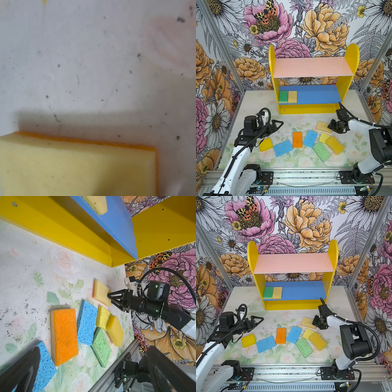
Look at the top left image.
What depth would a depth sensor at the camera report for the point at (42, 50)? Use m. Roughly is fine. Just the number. 0.12
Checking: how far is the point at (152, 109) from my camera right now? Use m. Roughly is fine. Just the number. 0.09
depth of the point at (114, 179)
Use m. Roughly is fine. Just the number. 0.08
